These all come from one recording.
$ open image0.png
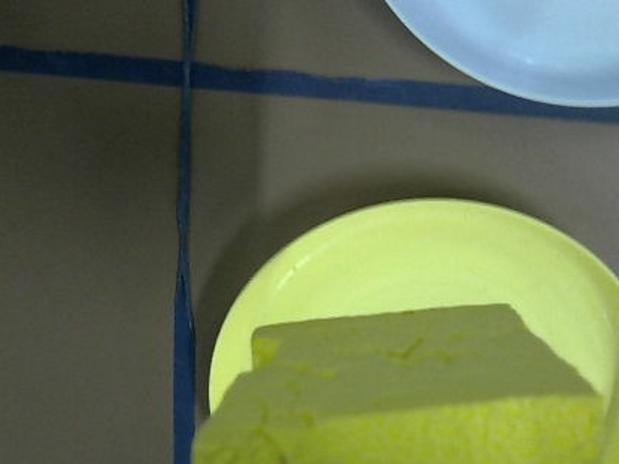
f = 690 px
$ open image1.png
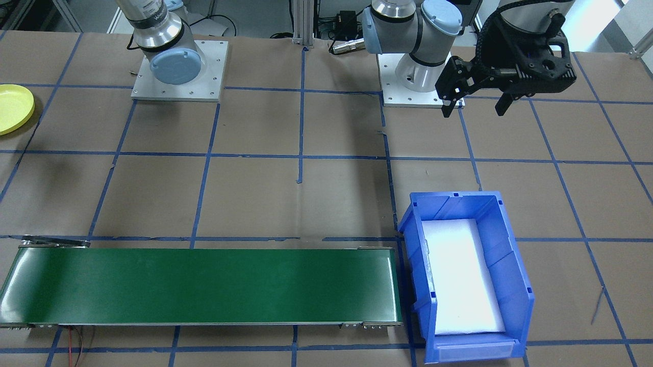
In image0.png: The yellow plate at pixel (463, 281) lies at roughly 295 mm from the camera.
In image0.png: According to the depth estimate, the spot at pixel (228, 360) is 307 mm from the camera.
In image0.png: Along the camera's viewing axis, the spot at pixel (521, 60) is 263 mm out.
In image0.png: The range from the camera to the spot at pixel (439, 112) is 275 mm.
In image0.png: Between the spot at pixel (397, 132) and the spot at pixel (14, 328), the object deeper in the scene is the spot at pixel (14, 328).
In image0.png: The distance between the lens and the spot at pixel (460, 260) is 291 mm.
